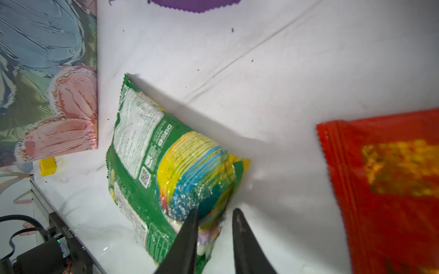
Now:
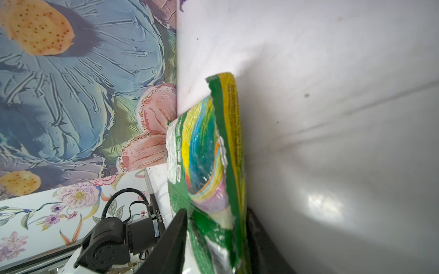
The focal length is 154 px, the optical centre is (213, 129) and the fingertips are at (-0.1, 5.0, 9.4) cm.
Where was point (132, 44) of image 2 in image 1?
[45, 18]
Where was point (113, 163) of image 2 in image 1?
[10, 150]
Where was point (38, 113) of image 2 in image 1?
out of view
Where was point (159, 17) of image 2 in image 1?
[78, 0]
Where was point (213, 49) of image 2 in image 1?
[139, 40]
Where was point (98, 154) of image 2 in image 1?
out of view
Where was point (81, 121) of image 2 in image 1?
out of view
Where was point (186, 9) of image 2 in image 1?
[113, 4]
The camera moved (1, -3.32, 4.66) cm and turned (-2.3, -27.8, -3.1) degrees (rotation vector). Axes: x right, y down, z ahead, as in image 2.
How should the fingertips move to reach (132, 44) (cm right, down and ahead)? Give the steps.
Match in image 1: (45, 18)
Lens distortion: small
Corrected for the turn = (45, 18) rotated by (2.3, 27.8, 3.1) degrees = (160, 37)
Parallax in x = 160 - 132 = 28 px
Pixels from centre = 160 - 213 = -53 px
Depth = (focal length * move right - pixels from centre * move ahead) / parallax = (154 * 1 - (-53) * 4.66) / 28 = (154 - (-246.98)) / 28 = 400.98 / 28 = 14.3 cm
Right of the camera ≈ -7.6 cm
Down from the camera ≈ -7.4 cm
From the fingertips = (right, down, depth) - fingertips = (-7.6, -7.4, 14.3) - (-0.1, 5.0, 9.4) = (-7.5, -12.4, 4.9) cm
Between the fingers? no
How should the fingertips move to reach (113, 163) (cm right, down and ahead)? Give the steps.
Match in image 1: (10, 150)
Lens distortion: small, but non-square pixels can throw off triangulation
Depth ≈ 17.6 cm
Right of the camera ≈ -11.5 cm
Down from the camera ≈ 3.6 cm
From the fingertips = (right, down, depth) - fingertips = (-11.5, 3.6, 17.6) - (-0.1, 5.0, 9.4) = (-11.4, -1.4, 8.2) cm
Between the fingers? no
